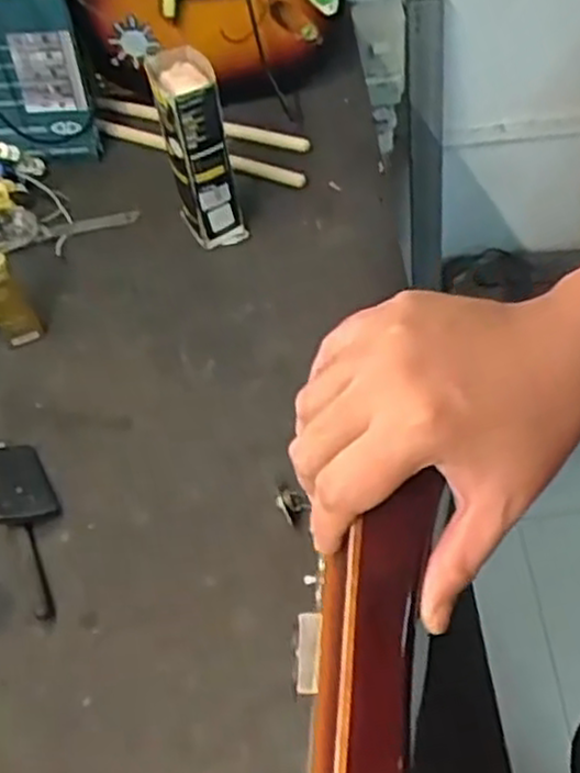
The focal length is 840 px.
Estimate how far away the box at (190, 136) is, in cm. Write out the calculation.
Opposite edges: (173, 47), (224, 246)
Actual span ≈ 20.5 cm
Apparent span = √((224 - 173)² + (246 - 47)²) = 205 px
Distance from the camera = focal length × actual span / apparent span = 840 × 20.5 / 205 = 84.0 cm
